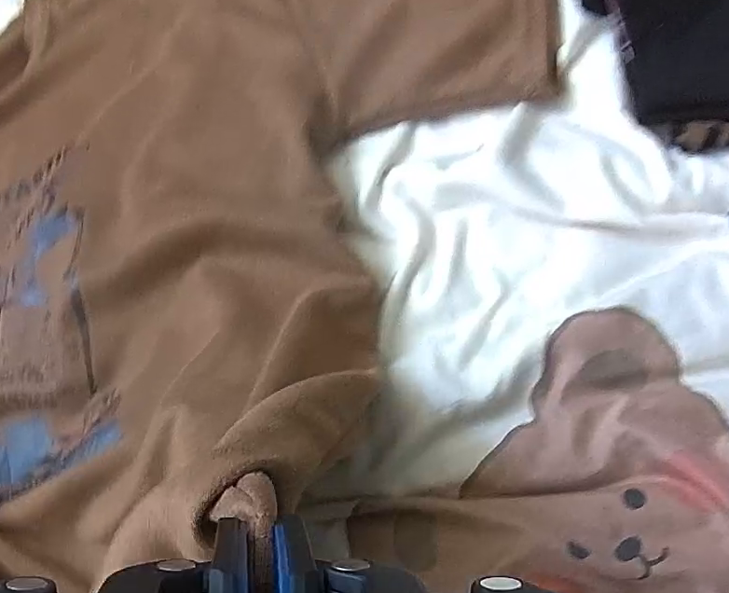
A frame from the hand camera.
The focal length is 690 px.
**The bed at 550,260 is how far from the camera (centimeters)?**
Its depth is about 34.6 centimeters.

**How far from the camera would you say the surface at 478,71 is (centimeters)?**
About 38.2 centimeters.

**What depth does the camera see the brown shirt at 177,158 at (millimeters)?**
It's 407 millimeters away.

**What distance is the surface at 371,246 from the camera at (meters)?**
Roughly 0.374 meters from the viewpoint.

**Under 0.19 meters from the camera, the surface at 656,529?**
no

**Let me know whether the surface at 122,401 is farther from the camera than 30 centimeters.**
yes

